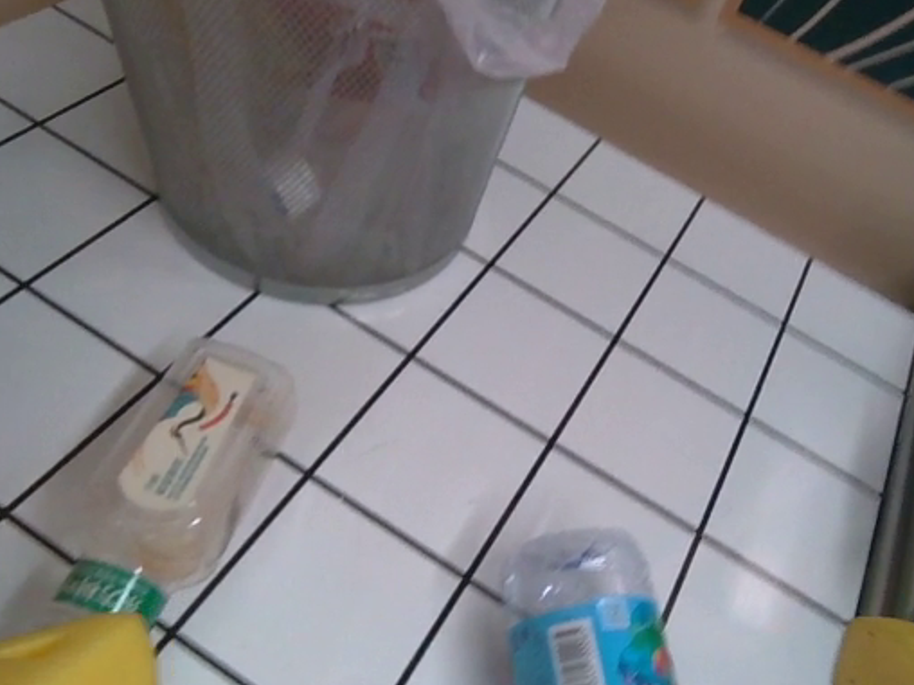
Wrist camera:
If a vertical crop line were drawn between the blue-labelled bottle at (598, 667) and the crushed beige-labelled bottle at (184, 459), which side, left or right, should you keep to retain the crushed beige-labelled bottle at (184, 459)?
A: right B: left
B

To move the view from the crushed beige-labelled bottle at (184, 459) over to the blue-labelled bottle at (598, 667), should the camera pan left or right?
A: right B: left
A

